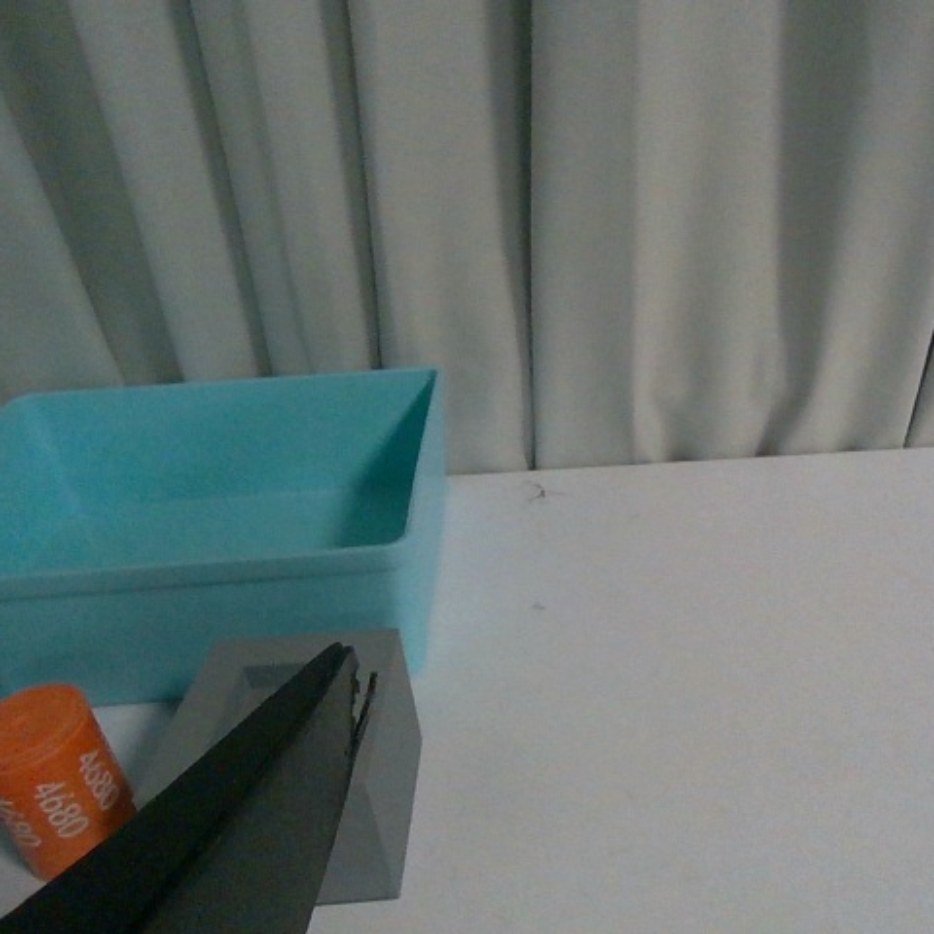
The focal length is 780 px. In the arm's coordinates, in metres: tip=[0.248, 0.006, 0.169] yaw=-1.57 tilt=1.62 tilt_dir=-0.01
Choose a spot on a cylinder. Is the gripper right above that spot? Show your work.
Cylinder: pixel (41, 781)
Going straight down, the gripper lands: below the picture
Error right in the picture ~ -0.236 m
Error up in the picture ~ 0.145 m
Picture right, in the arm's axes = (cos(yaw), sin(yaw)) = (cos(-1.57), sin(-1.57)) = (0.001, -1.000)
Picture up, in the arm's axes = (-sin(yaw), cos(yaw)) = (1.000, 0.001)
Move = error right * picture right + error up * picture up = -0.236 * (0.001, -1.000) + 0.145 * (1.000, 0.001) = (0.145, 0.236) m
Target = tip + move = (0.248, 0.006) + (0.145, 0.236) = (0.393, 0.242) m
Distance to move = sqrt(0.145**2 + 0.236**2) = 0.277 m
Lined up (within 0.02 m)? 0.277 >= 0.02, so no
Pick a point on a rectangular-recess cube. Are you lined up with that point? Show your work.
Rectangular-recess cube: pixel (386, 781)
Going straight down, the gripper lands: below the picture
Error right in the picture ~ -0.096 m
Error up in the picture ~ 0.155 m
Picture right, in the arm's axes = (cos(yaw), sin(yaw)) = (cos(-1.57), sin(-1.57)) = (0.001, -1.000)
Picture up, in the arm's axes = (-sin(yaw), cos(yaw)) = (1.000, 0.001)
Move = error right * picture right + error up * picture up = -0.096 * (0.001, -1.000) + 0.155 * (1.000, 0.001) = (0.155, 0.096) m
Target = tip + move = (0.248, 0.006) + (0.155, 0.096) = (0.403, 0.102) m
Distance to move = sqrt(0.155**2 + 0.096**2) = 0.182 m
Lined up (within 0.02 m)? 0.182 >= 0.02, so no
